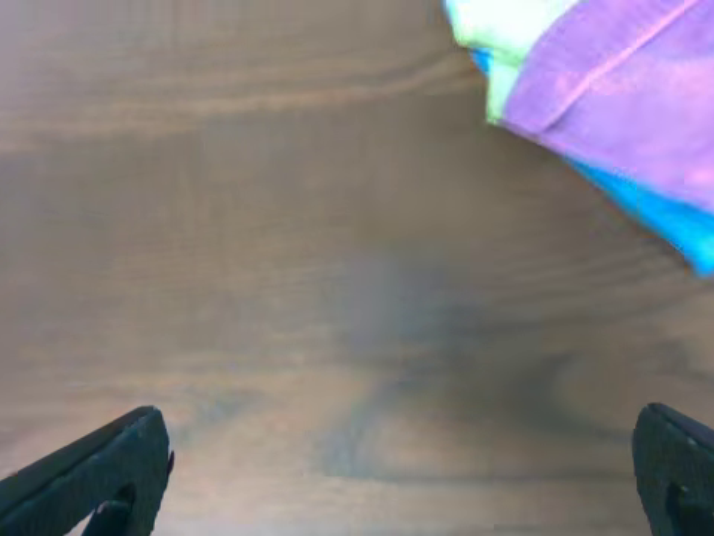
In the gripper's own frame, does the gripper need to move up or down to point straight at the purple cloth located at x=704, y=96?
up
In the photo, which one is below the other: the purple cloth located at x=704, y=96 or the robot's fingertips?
the robot's fingertips
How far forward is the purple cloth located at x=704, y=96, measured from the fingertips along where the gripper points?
0.186 m
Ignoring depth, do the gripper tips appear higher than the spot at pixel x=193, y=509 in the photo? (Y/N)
Y
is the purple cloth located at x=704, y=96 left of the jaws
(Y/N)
N
